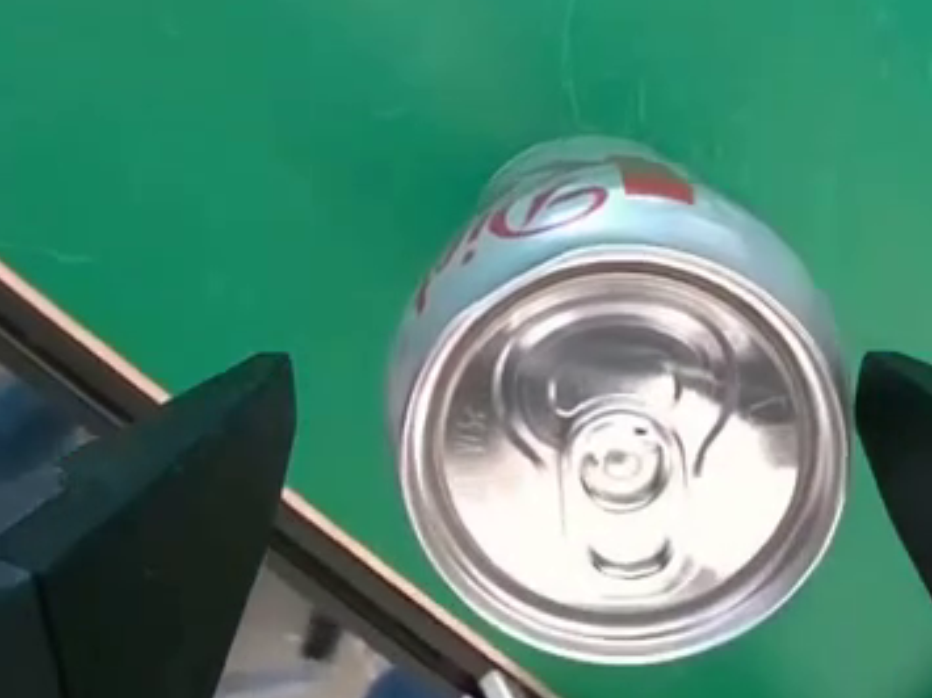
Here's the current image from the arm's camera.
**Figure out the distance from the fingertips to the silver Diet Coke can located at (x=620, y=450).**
0.3 inches

